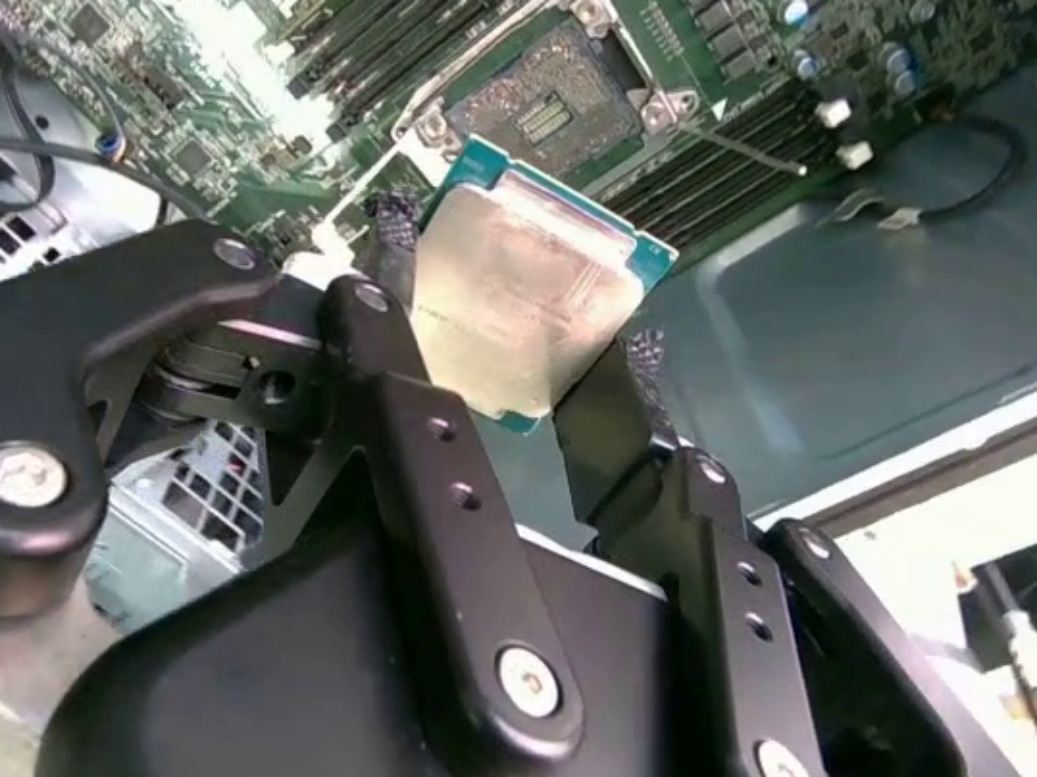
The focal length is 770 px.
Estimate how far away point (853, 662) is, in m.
0.10
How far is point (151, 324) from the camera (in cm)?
8.5
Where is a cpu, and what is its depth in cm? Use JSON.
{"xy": [535, 285], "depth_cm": 14.1}
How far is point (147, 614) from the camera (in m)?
0.34
